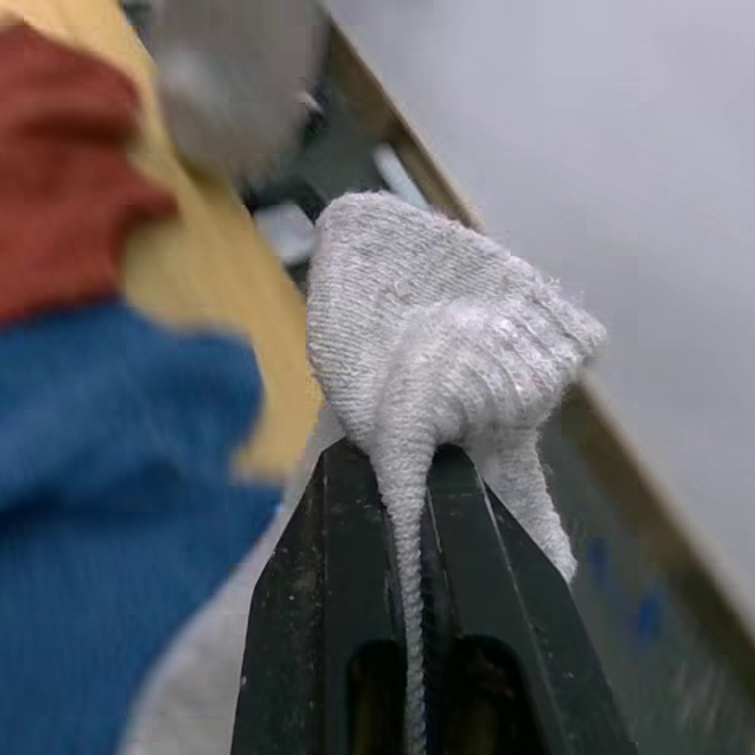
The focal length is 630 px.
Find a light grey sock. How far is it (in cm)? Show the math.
Location: (237, 59)
Edge pixels: (159, 88), (306, 88)
Span in the image = 306 - 159 = 147 px
Actual span ~ 7.2 cm
Depth = focal length * actual span / span in the image = 630 * 7.2 / 147 = 30.9 cm
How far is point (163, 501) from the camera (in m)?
0.22
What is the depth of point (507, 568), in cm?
6.4
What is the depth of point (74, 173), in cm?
29.0
